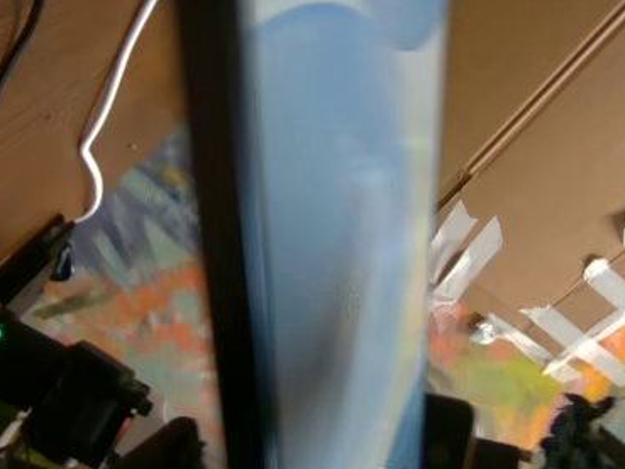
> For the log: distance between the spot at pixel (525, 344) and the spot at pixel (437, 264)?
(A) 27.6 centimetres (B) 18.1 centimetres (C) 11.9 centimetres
(A)
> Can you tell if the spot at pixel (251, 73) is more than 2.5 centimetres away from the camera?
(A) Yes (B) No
(A)
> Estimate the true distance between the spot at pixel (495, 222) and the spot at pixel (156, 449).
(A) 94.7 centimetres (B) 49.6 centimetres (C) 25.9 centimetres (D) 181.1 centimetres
(A)
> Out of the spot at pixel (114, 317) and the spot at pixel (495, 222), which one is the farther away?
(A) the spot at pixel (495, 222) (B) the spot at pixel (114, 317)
(B)
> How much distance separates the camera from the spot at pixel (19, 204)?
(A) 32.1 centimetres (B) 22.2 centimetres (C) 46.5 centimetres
(C)
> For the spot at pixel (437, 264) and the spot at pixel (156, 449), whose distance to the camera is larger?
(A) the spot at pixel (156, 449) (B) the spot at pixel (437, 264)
(B)
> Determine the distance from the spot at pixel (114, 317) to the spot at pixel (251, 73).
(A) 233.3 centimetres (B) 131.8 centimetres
(B)
